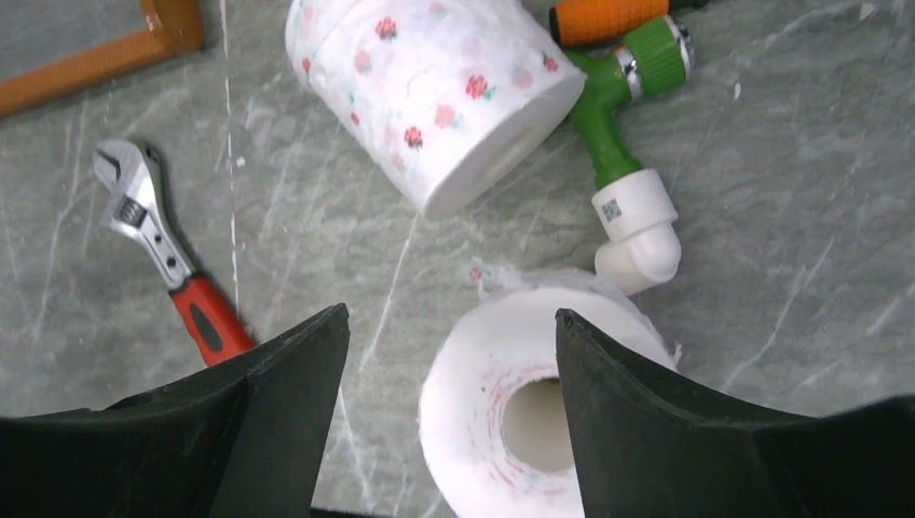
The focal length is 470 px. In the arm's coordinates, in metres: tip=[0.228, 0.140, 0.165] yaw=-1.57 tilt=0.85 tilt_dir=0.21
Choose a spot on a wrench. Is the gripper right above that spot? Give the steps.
Wrench: at (125, 162)
Going straight down, the gripper lands at: (479, 296)
Offset right in the picture ~ -0.286 m
Offset up in the picture ~ 0.080 m
Picture right, in the arm's axes = (cos(yaw), sin(yaw)) = (cos(-1.57), sin(-1.57)) = (0.001, -1.000)
Picture up, in the arm's axes = (-sin(yaw), cos(yaw)) = (1.000, 0.001)
Move = offset right * picture right + offset up * picture up = -0.286 * (0.001, -1.000) + 0.080 * (1.000, 0.001) = (0.080, 0.286) m
Goal = tip + move = (0.228, 0.140) + (0.080, 0.286) = (0.308, 0.426) m
Length of the move = sqrt(0.080**2 + 0.286**2) = 0.297 m
Lined up (within 0.02 m)? 0.297 >= 0.02, so no
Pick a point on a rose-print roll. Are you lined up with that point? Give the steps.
Rose-print roll: at (442, 76)
Going straight down, the gripper lands at: (479, 296)
Offset right in the picture ~ -0.017 m
Offset up in the picture ~ 0.094 m
Picture right, in the arm's axes = (cos(yaw), sin(yaw)) = (cos(-1.57), sin(-1.57)) = (0.001, -1.000)
Picture up, in the arm's axes = (-sin(yaw), cos(yaw)) = (1.000, 0.001)
Move = offset right * picture right + offset up * picture up = -0.017 * (0.001, -1.000) + 0.094 * (1.000, 0.001) = (0.094, 0.017) m
Goal = tip + move = (0.228, 0.140) + (0.094, 0.017) = (0.322, 0.157) m
Length of the move = sqrt(0.094**2 + 0.017**2) = 0.096 m
Lined up (within 0.02 m)? 0.096 >= 0.02, so no
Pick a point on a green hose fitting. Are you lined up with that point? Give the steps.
Green hose fitting: at (646, 67)
Going straight down, the gripper lands at: (479, 296)
Offset right in the picture ~ 0.074 m
Offset up in the picture ~ 0.114 m
Picture right, in the arm's axes = (cos(yaw), sin(yaw)) = (cos(-1.57), sin(-1.57)) = (0.001, -1.000)
Picture up, in the arm's axes = (-sin(yaw), cos(yaw)) = (1.000, 0.001)
Move = offset right * picture right + offset up * picture up = 0.074 * (0.001, -1.000) + 0.114 * (1.000, 0.001) = (0.114, -0.074) m
Goal = tip + move = (0.228, 0.140) + (0.114, -0.074) = (0.342, 0.066) m
Length of the move = sqrt(0.114**2 + (-0.074)**2) = 0.136 m
Lined up (within 0.02 m)? 0.136 >= 0.02, so no
